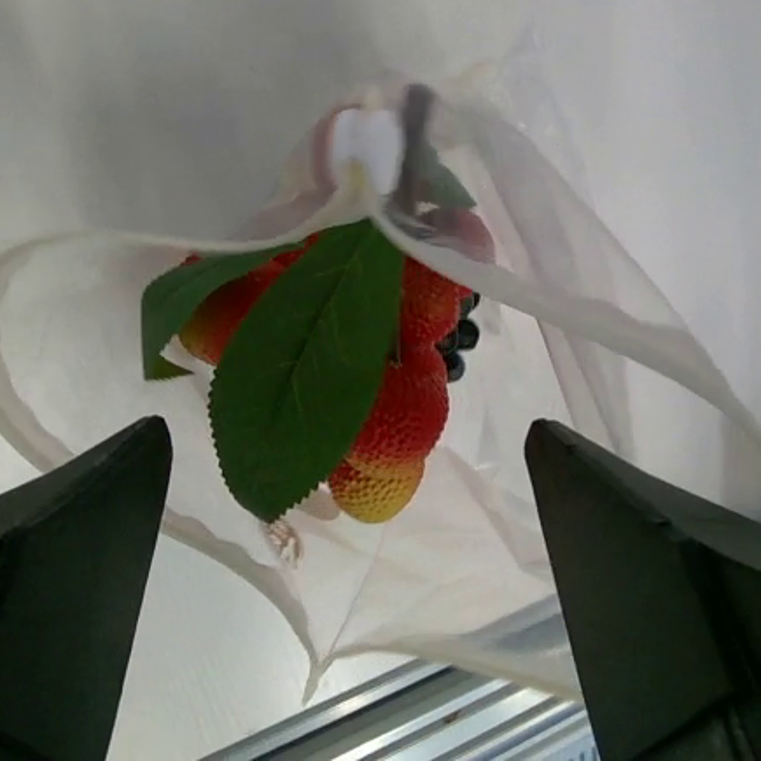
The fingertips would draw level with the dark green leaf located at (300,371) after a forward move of 0.027 meters.
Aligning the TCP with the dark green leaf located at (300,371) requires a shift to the left.
